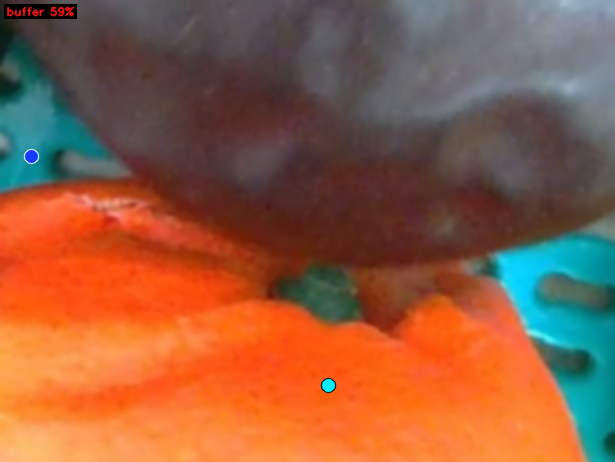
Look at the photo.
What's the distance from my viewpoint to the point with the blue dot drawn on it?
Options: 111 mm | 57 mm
111 mm

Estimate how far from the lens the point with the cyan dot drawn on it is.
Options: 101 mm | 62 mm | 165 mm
62 mm

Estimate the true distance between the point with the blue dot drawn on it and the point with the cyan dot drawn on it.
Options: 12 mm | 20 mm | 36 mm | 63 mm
63 mm

